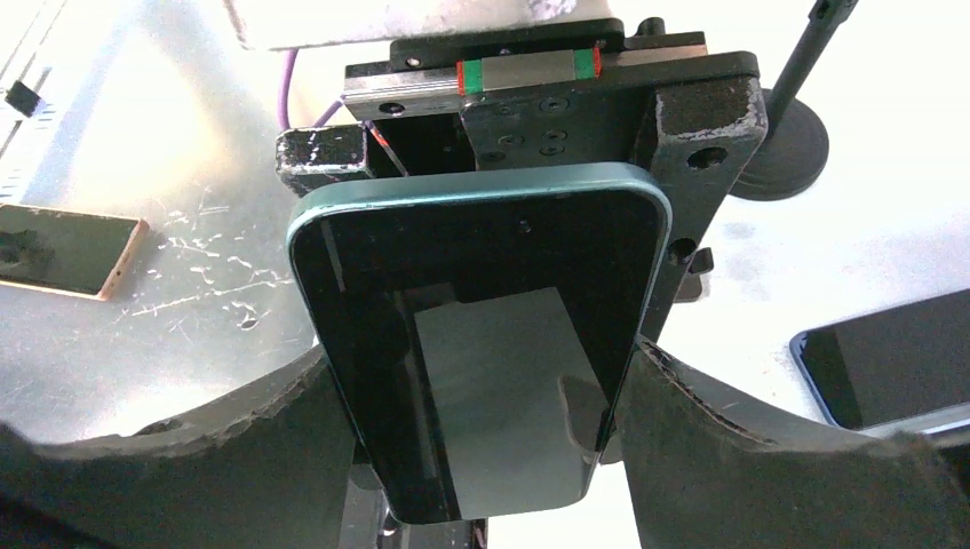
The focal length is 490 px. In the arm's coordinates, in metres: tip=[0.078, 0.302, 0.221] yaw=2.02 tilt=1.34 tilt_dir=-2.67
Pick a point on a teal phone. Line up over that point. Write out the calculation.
Teal phone: at (476, 273)
Where the gripper would land: (486, 334)
Error right in the picture ≈ 0.005 m, after correcting for the viewing angle (in raw pixels, the point is left of the landing spot)
Error up in the picture ≈ -0.007 m, after correcting for the viewing angle (in raw pixels, the point is above the landing spot)
Picture right, in the arm's axes = (cos(yaw), sin(yaw)) = (cos(2.02), sin(2.02)) = (-0.434, 0.901)
Picture up, in the arm's axes = (-sin(yaw), cos(yaw)) = (-0.901, -0.434)
Move = error right · picture right + error up · picture up = 0.005 · (-0.434, 0.901) + (-0.007) · (-0.901, -0.434) = (0.004, 0.008) m
Target = tip + move = (0.078, 0.302) + (0.004, 0.008) = (0.082, 0.310) m
Distance to move = √(0.004² + 0.008²) = 0.009 m
Already lined up (within 0.02 m)? 0.009 < 0.02, so yes
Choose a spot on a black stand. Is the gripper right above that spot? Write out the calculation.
Black stand: at (786, 165)
Where the gripper would land: (486, 334)
Error right in the picture ≈ 0.220 m
Error up in the picture ≈ 0.206 m
Picture right, in the arm's axes = (cos(yaw), sin(yaw)) = (cos(2.02), sin(2.02)) = (-0.434, 0.901)
Picture up, in the arm's axes = (-sin(yaw), cos(yaw)) = (-0.901, -0.434)
Move = error right · picture right + error up · picture up = 0.220 · (-0.434, 0.901) + 0.206 · (-0.901, -0.434) = (-0.281, 0.109) m
Target = tip + move = (0.078, 0.302) + (-0.281, 0.109) = (-0.203, 0.411) m
Distance to move = √((-0.281)² + 0.109²) = 0.301 m
Lined up (within 0.02 m)? 0.301 ≥ 0.02, so no
